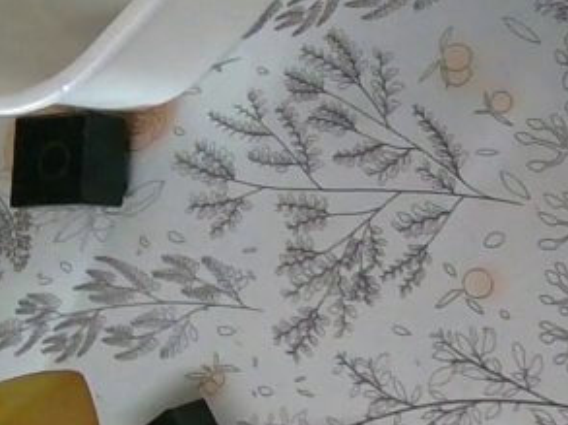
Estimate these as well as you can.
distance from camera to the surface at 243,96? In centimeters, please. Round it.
roughly 26 cm
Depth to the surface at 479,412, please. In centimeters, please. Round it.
roughly 22 cm
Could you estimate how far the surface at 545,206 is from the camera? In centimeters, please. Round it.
roughly 21 cm
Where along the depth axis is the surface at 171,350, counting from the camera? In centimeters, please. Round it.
roughly 27 cm
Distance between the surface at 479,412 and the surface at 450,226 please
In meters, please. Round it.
roughly 0.05 m
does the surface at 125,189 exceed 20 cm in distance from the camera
yep
